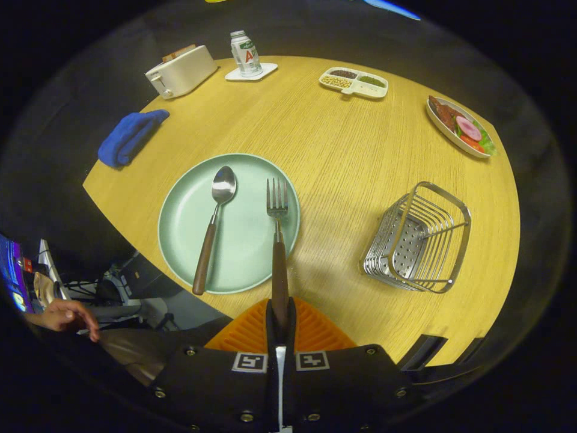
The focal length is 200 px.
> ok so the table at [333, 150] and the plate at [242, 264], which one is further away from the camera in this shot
the table
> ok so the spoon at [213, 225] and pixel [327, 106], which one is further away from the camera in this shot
pixel [327, 106]
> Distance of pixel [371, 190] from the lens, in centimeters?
25.9 cm
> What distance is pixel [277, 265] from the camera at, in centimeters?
16.2 cm
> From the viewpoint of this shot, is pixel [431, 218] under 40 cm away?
yes
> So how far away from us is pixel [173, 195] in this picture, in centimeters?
26.3 cm
